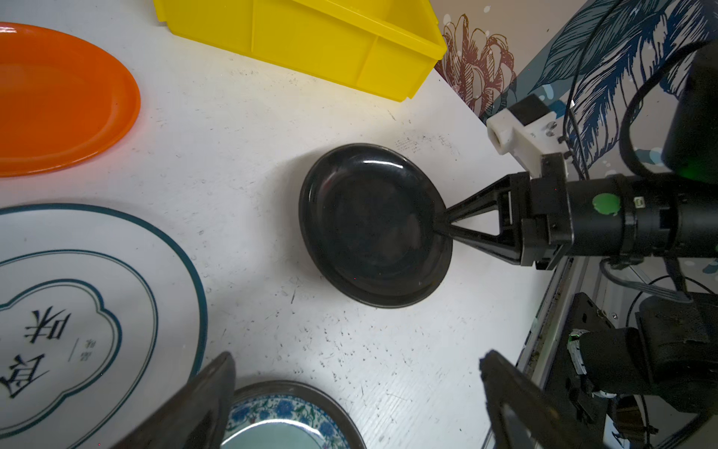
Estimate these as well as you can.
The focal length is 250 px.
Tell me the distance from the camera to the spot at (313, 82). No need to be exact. approximately 37 cm
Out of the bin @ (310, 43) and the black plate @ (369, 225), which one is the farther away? the bin
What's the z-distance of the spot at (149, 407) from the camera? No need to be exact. approximately 16 cm
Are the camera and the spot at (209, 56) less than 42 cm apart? yes
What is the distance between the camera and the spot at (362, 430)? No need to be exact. approximately 20 cm
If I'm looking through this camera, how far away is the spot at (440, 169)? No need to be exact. approximately 39 cm
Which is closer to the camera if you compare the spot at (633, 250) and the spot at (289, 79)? the spot at (633, 250)
